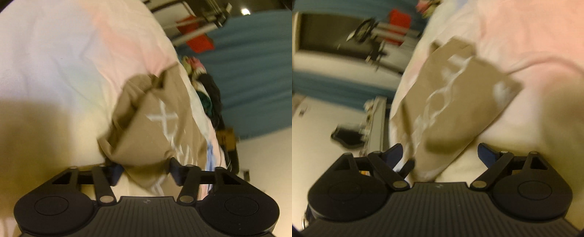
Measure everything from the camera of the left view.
Let me know whether pixel (255, 117) is farther from the camera than 3 m. no
How far away from the viewer does the pale bedsheet located at (54, 63) sit? About 0.110 m.
What depth does the camera see pixel (81, 58) at? Looks like 0.142 m.
Which is farther out, pixel (109, 231) or pixel (193, 95)? Pixel (193, 95) is farther.
Which has the larger distance to the camera, pixel (255, 93) or pixel (226, 131)? My answer is pixel (226, 131).
How far from the pale bedsheet located at (54, 63) is pixel (81, 58)? approx 0.040 m
the depth at pixel (81, 35)? It's 0.144 m away.
